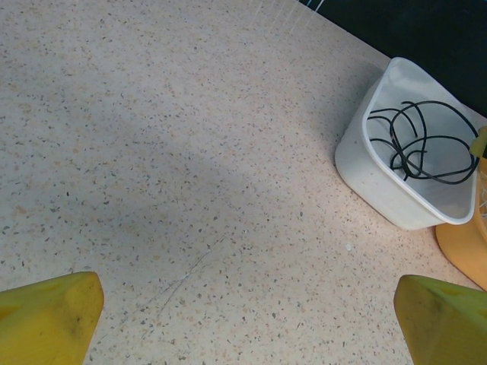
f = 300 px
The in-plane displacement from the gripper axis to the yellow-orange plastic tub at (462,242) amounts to 0.248 metres right and 0.144 metres down.
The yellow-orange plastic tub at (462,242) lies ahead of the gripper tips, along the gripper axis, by 0.207 metres.
